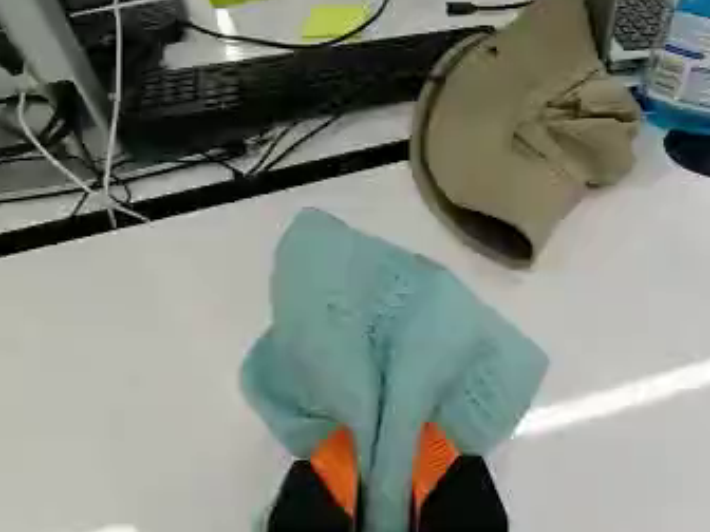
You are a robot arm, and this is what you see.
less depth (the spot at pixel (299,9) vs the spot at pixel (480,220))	The spot at pixel (480,220).
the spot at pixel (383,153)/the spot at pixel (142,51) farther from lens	The spot at pixel (142,51).
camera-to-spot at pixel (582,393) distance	12.7 inches.
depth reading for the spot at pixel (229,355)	14.7 inches.
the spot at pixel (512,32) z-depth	22.4 inches.
